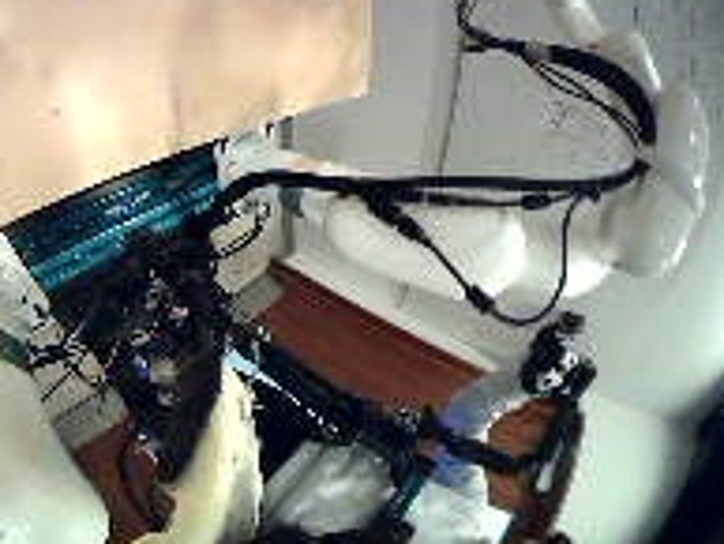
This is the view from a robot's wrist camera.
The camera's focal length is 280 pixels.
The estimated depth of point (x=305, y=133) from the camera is 51.0 inches.
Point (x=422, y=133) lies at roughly 42.1 inches from the camera.
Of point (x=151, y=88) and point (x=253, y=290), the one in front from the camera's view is point (x=151, y=88).
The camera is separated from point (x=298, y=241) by 71.3 inches.
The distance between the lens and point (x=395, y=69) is 36.9 inches.
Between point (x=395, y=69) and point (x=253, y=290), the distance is 58.7 inches.
